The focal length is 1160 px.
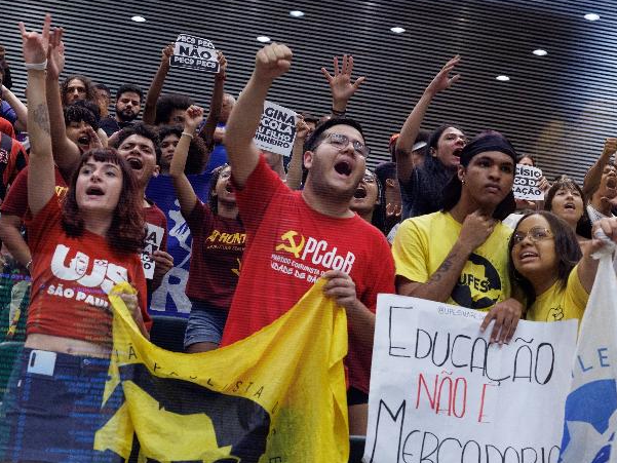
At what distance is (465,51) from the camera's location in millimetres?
4673

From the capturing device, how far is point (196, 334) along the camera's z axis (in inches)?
155

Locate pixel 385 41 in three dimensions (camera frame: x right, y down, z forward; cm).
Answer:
(31, -77, 470)

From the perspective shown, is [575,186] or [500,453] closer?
[500,453]

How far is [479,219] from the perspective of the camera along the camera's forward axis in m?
3.58

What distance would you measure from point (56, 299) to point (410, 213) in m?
1.81

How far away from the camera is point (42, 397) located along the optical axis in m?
3.19

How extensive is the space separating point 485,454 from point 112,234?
129 cm

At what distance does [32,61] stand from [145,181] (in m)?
0.84

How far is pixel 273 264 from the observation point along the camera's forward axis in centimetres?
349

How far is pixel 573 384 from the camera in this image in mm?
3425

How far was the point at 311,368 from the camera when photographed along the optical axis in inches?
132

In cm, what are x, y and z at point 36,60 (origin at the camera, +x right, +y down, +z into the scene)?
(-88, -55, 374)

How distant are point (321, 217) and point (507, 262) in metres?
0.60

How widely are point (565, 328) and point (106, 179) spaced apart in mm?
1486

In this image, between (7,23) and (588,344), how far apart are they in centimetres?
245

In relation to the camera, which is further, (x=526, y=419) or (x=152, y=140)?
(x=152, y=140)

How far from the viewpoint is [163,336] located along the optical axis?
3652mm

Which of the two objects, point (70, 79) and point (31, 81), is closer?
point (31, 81)

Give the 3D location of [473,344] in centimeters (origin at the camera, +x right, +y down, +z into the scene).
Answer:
(49, 34, 345)

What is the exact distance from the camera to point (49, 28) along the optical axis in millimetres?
4126
